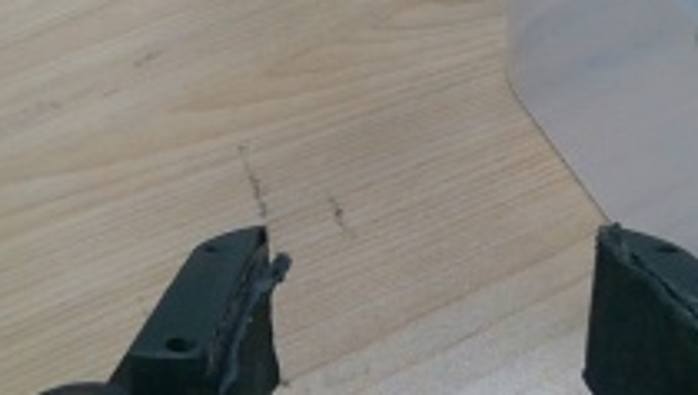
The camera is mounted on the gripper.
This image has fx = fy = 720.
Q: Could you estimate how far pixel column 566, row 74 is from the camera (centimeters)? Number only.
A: 19.0
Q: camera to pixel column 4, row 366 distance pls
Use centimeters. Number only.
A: 20.7
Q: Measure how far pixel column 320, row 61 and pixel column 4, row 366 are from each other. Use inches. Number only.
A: 5.4
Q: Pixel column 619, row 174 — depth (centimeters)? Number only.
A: 18.5
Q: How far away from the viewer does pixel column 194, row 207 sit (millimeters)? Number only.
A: 226
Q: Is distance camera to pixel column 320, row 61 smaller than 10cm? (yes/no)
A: no
